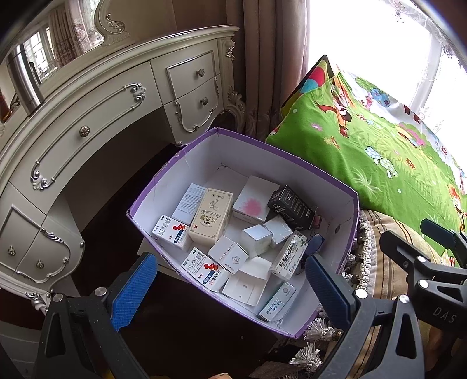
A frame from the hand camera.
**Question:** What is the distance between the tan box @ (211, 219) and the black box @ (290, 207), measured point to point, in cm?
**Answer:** 13.8 cm

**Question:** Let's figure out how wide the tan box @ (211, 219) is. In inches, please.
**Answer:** 2.2 in

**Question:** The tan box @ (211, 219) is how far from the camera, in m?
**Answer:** 0.304 m

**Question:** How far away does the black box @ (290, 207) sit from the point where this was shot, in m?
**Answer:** 0.297 m

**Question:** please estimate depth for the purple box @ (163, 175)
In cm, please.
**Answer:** 29.5 cm

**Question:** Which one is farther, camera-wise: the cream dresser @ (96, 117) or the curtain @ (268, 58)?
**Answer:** the curtain

